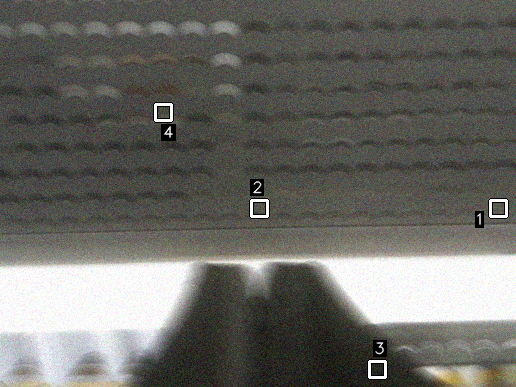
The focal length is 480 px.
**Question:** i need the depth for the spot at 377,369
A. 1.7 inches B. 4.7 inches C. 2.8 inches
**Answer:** C. 2.8 inches

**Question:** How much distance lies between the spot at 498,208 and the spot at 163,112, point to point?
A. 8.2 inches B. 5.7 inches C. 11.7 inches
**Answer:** A. 8.2 inches

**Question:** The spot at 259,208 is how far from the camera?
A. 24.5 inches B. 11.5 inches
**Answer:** B. 11.5 inches

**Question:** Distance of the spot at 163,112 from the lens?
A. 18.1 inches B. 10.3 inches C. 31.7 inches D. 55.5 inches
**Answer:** B. 10.3 inches

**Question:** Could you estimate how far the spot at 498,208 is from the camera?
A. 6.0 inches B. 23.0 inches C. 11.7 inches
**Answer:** C. 11.7 inches

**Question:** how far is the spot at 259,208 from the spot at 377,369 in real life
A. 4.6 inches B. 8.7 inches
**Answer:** B. 8.7 inches

